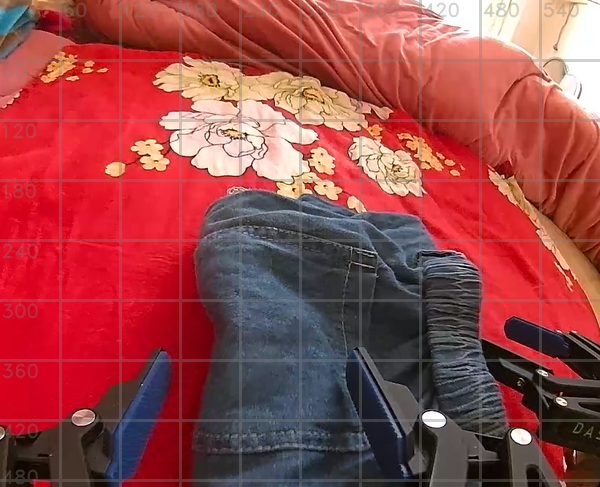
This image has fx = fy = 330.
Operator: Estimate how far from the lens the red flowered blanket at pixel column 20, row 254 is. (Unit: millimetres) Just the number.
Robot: 146
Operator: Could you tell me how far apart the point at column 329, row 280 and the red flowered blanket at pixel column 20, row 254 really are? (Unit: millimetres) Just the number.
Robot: 185
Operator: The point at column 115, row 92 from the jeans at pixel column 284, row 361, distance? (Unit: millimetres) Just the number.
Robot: 373
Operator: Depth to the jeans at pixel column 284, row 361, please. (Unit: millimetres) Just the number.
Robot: 111
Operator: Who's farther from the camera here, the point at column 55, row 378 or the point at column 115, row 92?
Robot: point at column 115, row 92
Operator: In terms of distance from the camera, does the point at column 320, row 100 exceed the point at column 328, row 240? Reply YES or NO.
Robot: YES.
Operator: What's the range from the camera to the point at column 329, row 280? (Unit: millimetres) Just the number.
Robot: 147
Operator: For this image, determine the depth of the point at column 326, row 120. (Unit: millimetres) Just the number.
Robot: 407
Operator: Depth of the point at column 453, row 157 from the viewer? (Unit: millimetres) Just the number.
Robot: 490
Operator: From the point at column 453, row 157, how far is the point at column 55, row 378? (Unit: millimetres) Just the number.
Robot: 571
